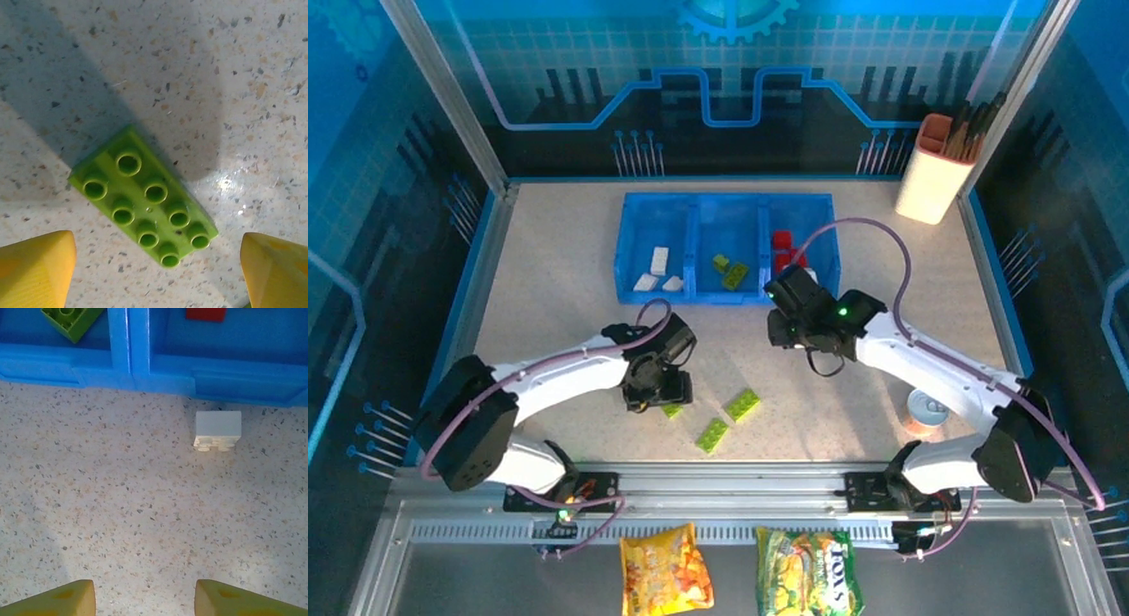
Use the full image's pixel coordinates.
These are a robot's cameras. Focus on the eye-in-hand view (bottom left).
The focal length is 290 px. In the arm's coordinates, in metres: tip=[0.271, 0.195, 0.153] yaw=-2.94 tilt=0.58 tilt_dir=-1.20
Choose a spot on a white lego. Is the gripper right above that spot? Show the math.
White lego: at (218, 430)
Where the gripper would land: (163, 550)
Error right in the picture ≈ 0.041 m
Error up in the picture ≈ 0.087 m
Picture right, in the arm's axes = (cos(yaw), sin(yaw)) = (cos(-2.94), sin(-2.94)) = (-0.980, -0.200)
Picture up, in the arm's axes = (-sin(yaw), cos(yaw)) = (0.200, -0.980)
Move = error right × picture right + error up × picture up = 0.041 × (-0.980, -0.200) + 0.087 × (0.200, -0.980) = (-0.023, -0.093) m
Goal = tip + move = (0.271, 0.195) + (-0.023, -0.093) = (0.248, 0.102) m
Length of the move = √((-0.023)² + (-0.093)²) = 0.096 m
Lined up (within 0.02 m)? 0.096 ≥ 0.02, so no
